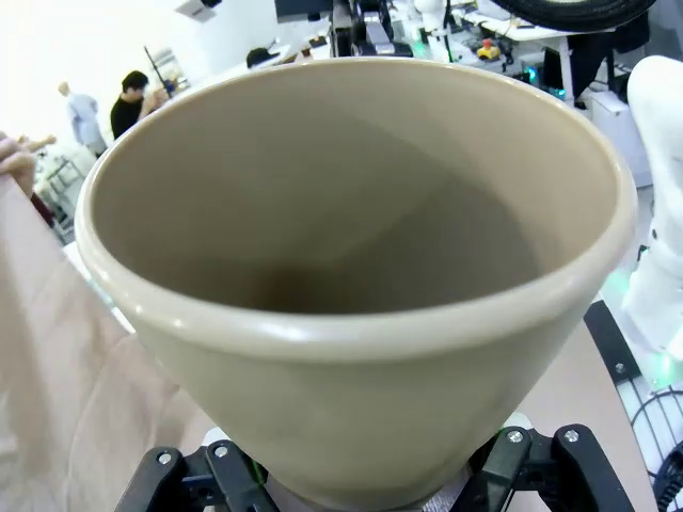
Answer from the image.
### Camera-wise, the surface at <200, 166> or the surface at <112, 48>, which is closer? Answer in a sentence.
The surface at <200, 166> is closer.

### How far back from the lens is the surface at <211, 454>, in centimetres? Tell me briefly.
Close to 9.4 centimetres.

### What's the depth to the surface at <618, 41>, in centimetres? Answer in a sentence.
The surface at <618, 41> sits about 138.0 centimetres away.

### From where the camera is, is the surface at <640, 191> the more distant one compared to the surface at <186, 465>? Reply YES or NO.
YES

### Looking at this photo, what's the depth of the surface at <267, 93>, in centimetres? Tell me briefly.
Depth: 10.2 centimetres.

### Estimate how far the surface at <267, 93> lies from the surface at <640, 191> in the physical scene. In centimetres, please. Tell me briefly.
approx 211.1 centimetres

### What is the true 3D distance from the surface at <200, 166> to the surface at <186, 465>, in centimetres? Tell me briefly.
8.2 centimetres or so.

### Next, the distance between the surface at <112, 48> and the surface at <618, 41>. In centimetres, please. Tell me briefly.
Close to 429.4 centimetres.

